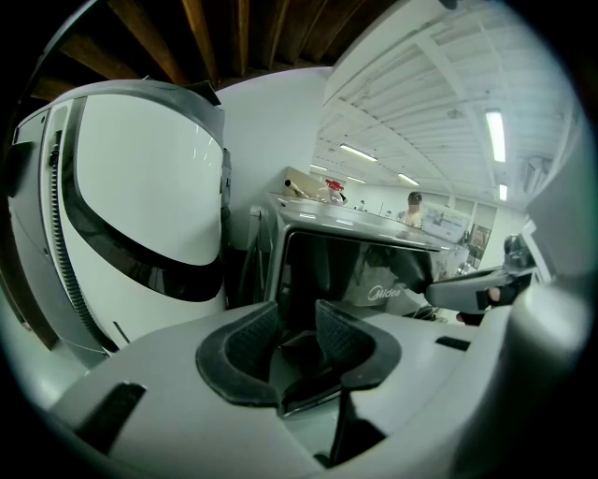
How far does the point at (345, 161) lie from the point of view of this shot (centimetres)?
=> 428.3
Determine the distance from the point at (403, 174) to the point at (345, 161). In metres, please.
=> 2.144
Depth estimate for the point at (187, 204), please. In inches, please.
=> 8.7
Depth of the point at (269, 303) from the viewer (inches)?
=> 4.1
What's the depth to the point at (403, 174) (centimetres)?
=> 402.3
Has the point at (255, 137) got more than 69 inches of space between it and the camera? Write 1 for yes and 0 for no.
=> 0
